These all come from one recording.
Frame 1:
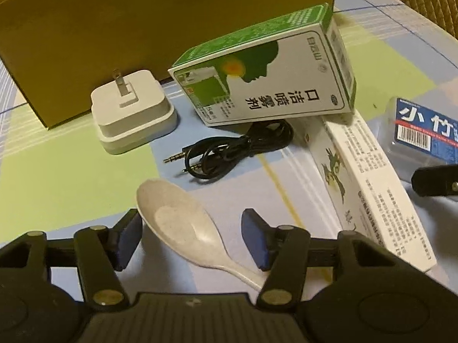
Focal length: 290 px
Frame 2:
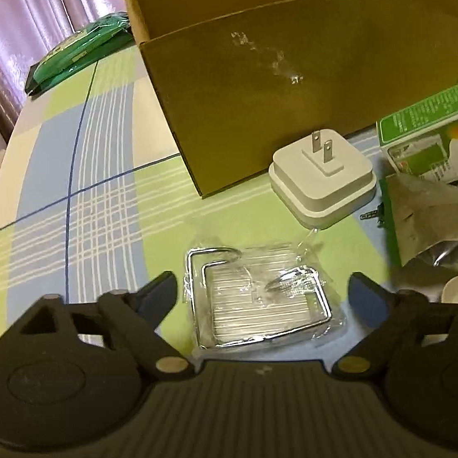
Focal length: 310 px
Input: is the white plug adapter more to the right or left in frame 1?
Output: left
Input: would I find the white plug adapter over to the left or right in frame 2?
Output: right
